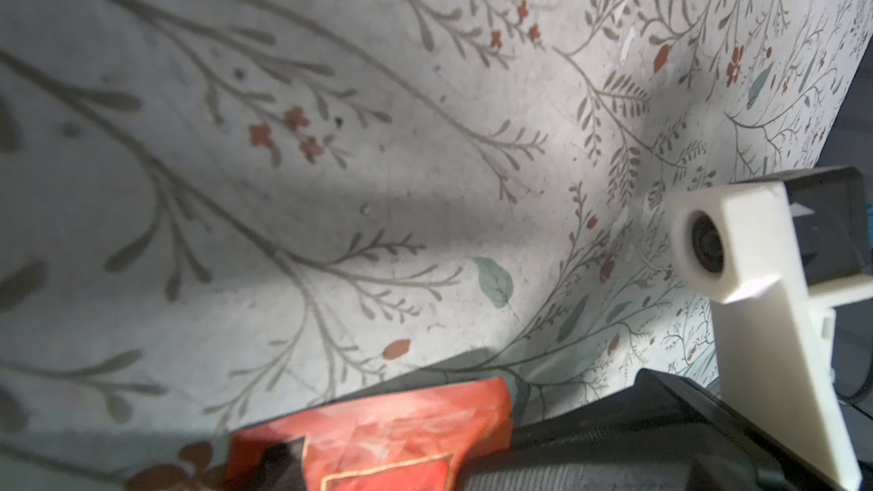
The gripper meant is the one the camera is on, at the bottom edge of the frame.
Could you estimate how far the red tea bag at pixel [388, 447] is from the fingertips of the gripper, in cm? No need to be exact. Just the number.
3
